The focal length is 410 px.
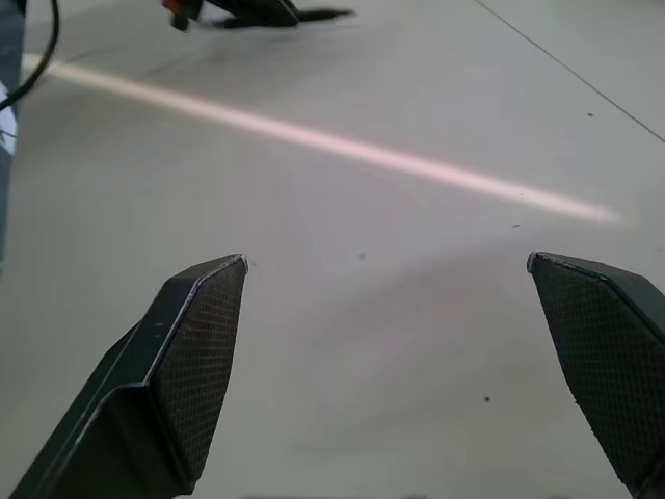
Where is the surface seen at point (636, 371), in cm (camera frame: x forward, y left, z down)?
(6.5, -5.0, 2.0)

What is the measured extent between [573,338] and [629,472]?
0.082 ft

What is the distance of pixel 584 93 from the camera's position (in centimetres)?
29.2

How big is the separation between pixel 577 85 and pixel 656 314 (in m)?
0.298

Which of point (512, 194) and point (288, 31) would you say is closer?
point (512, 194)

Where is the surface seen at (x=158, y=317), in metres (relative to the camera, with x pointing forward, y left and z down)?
(0.067, 0.028, 0.011)

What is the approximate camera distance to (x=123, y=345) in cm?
6.3

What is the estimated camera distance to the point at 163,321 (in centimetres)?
6.6

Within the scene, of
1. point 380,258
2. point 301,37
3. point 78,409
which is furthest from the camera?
point 301,37

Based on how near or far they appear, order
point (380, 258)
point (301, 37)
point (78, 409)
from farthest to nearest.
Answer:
point (301, 37), point (380, 258), point (78, 409)

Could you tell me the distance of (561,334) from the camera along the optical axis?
89 mm

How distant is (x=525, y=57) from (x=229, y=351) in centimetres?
34.1

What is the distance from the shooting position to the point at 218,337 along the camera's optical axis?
0.082m

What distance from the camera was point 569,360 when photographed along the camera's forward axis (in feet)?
0.279

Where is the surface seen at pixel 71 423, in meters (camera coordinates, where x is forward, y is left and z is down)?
(0.053, 0.034, 0.023)

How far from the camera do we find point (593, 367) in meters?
0.077

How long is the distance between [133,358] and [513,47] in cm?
37.1

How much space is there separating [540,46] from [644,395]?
1.146 ft

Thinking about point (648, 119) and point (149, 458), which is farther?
point (648, 119)

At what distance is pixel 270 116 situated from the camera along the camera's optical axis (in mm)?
293

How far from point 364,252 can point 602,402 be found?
14.5 centimetres

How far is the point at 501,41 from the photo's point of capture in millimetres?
336
